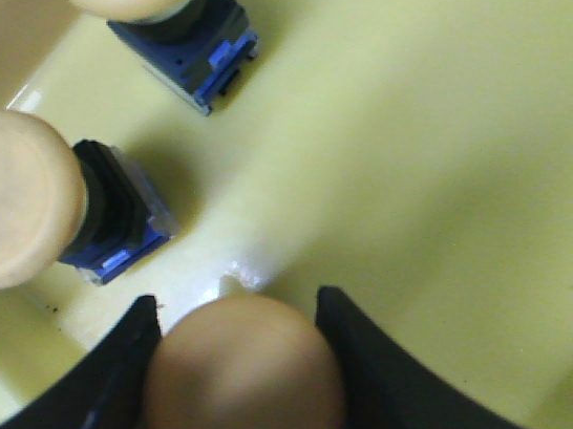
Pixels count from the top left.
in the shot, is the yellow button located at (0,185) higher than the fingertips yes
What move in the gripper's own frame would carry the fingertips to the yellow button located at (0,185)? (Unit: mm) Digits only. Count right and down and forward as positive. -52, -34, 5
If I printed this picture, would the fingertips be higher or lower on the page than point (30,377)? higher
